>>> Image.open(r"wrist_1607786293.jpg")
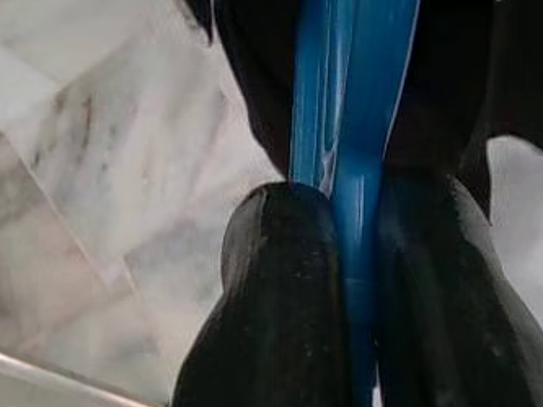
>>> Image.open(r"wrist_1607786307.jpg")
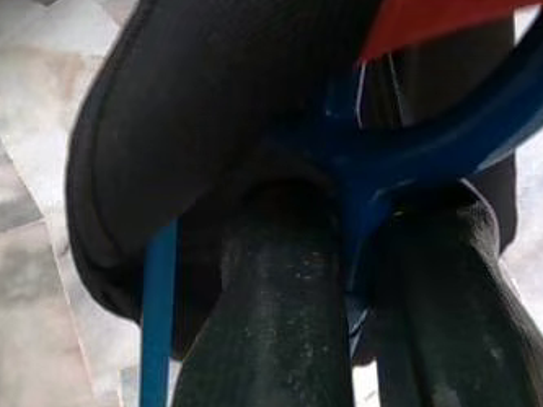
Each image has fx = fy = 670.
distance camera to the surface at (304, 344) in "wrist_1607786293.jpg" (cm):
6.2
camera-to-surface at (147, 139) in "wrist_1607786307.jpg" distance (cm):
8.4
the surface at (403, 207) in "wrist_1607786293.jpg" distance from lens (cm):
8.1
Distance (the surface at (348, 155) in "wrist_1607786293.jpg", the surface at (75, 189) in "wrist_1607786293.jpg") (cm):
95.7
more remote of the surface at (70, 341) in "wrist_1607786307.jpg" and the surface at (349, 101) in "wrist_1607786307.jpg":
surface at (70, 341) in "wrist_1607786307.jpg"
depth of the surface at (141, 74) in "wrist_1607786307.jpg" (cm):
8.1
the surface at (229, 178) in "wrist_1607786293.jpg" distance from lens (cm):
91.6
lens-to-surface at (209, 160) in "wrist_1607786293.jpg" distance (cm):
93.2
